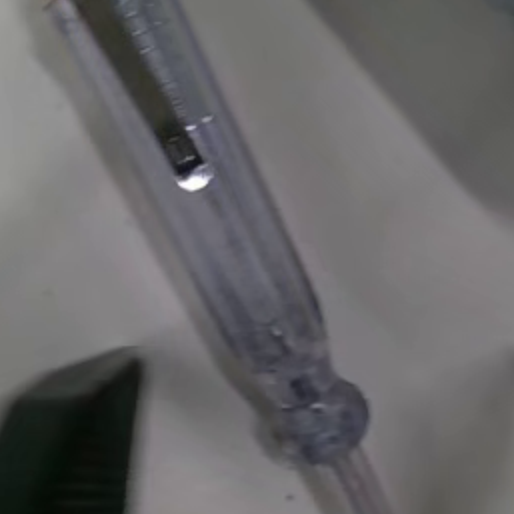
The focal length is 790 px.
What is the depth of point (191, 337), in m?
0.10
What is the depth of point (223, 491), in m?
0.11
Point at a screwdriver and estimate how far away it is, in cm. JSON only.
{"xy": [225, 225], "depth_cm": 9.3}
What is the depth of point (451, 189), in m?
0.10
